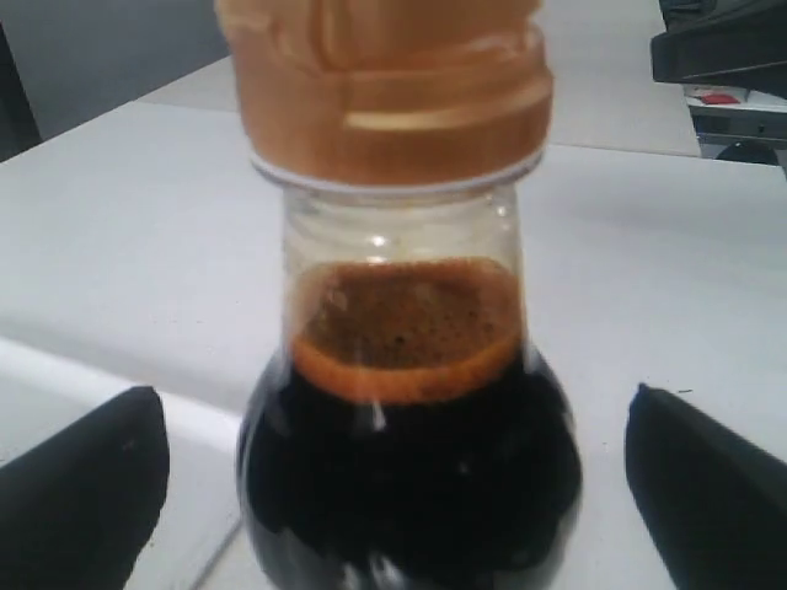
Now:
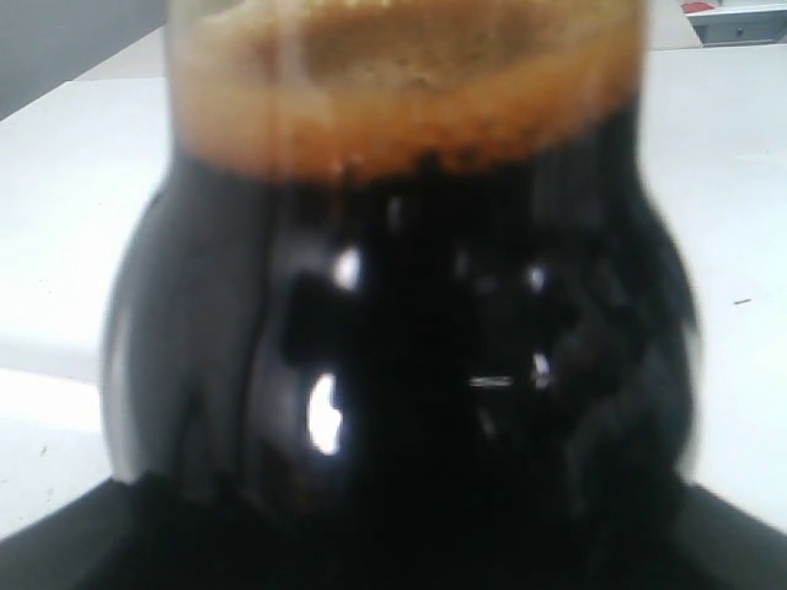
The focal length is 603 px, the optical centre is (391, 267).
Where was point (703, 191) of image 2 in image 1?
[665, 289]
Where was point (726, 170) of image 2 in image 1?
[688, 273]
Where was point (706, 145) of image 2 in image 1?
[676, 249]
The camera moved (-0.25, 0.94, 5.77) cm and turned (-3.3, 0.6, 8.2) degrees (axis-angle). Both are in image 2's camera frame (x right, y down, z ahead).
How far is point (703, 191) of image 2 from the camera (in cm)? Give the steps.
Same point in image 1: (665, 289)
Lens distortion: small
Without the rotation = (665, 289) rotated by (3.3, -0.6, -8.2) degrees = (656, 216)
Shift in x = 656 - 703 = -47 px
Pixels from centre = 656 - 391 = 265 px
Depth = (focal length · move right - pixels from centre · move ahead) / shift = (603 · (-0.25) - 265 · 5.77) / (-47) = (-150.75 - 1529.05) / (-47) = -1679.8 / (-47) = 35.7 cm
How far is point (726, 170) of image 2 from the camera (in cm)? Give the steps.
Same point in image 1: (688, 273)
Lens distortion: small
Without the rotation = (688, 273) rotated by (3.3, -0.6, -8.2) degrees = (676, 197)
Shift in x = 676 - 726 = -50 px
Pixels from centre = 676 - 391 = 285 px
Depth = (focal length · move right - pixels from centre · move ahead) / shift = (603 · (-0.25) - 285 · 5.77) / (-50) = (-150.75 - 1644.45) / (-50) = -1795.2 / (-50) = 35.9 cm
